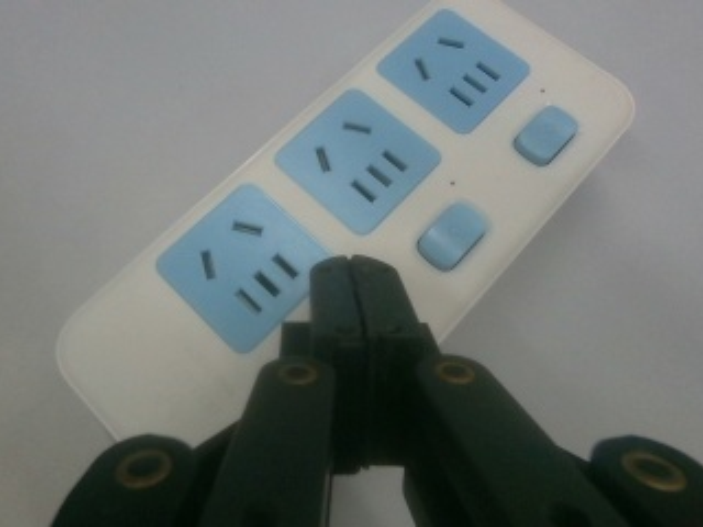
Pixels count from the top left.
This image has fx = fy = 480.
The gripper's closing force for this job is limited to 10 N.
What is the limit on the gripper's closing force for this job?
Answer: 10 N
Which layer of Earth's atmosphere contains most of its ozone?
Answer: The stratosphere
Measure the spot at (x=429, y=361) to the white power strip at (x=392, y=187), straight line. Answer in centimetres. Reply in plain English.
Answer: Looks like 6 cm.
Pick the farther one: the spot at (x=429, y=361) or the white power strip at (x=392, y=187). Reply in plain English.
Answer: That's the white power strip at (x=392, y=187).
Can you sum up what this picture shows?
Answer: A dark robotic gripper is held over a white power strip with blue socket panels and blue buttons, lying on a plain pale surface.
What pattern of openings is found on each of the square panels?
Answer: Each panel has two slanted slots set at an angle to each other and a row of three parallel slots.
